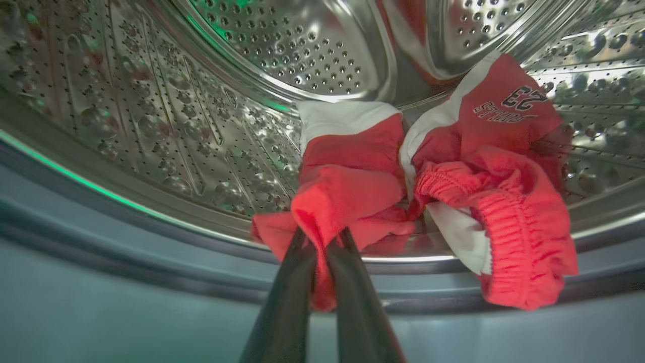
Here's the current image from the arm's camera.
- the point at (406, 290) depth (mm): 133
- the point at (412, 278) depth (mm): 135
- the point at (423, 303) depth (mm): 129
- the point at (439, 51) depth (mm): 302
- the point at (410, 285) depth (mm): 134
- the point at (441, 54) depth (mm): 304
